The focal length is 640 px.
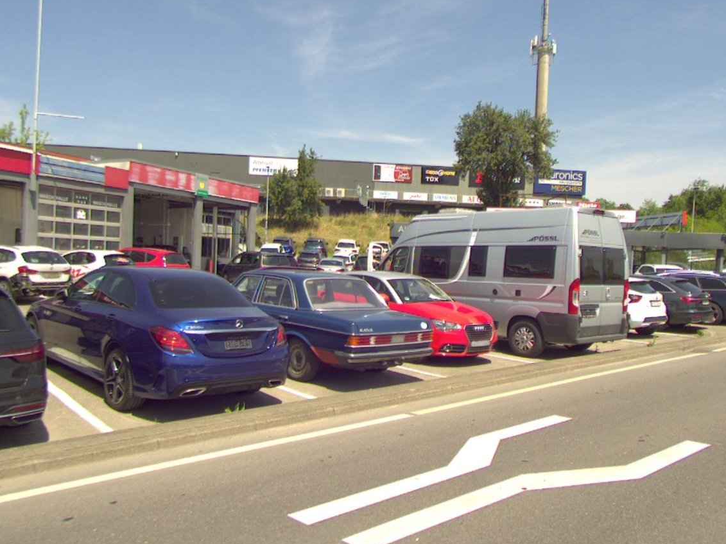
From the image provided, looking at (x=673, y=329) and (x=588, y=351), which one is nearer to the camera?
(x=588, y=351)

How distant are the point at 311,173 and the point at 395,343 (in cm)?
6202

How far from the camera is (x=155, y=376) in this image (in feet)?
20.0

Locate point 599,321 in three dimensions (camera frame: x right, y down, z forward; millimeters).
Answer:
(4218, 850, 11712)

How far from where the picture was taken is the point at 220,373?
6.26 metres

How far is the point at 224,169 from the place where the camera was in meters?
77.0

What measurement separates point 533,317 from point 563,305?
2.72 ft

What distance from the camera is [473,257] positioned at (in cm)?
1276

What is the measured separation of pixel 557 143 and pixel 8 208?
51729 millimetres

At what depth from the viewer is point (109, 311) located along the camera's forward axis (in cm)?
690

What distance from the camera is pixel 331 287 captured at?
1034cm

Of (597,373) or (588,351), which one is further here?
(588,351)

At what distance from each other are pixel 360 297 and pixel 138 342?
4164 millimetres

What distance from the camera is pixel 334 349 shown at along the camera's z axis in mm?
8098

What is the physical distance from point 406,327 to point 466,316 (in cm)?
228

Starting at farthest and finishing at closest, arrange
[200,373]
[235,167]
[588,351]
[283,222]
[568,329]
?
[235,167]
[283,222]
[588,351]
[568,329]
[200,373]

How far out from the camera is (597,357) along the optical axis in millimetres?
11052

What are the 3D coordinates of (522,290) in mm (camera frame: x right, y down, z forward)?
(2880, 329, 11797)

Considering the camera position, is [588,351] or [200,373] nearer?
[200,373]

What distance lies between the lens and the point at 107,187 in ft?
80.5

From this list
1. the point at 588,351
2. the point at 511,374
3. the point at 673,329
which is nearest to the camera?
the point at 511,374

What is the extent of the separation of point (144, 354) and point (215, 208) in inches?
1165

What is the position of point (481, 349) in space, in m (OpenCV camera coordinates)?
(1.91, 1.23, 10.52)
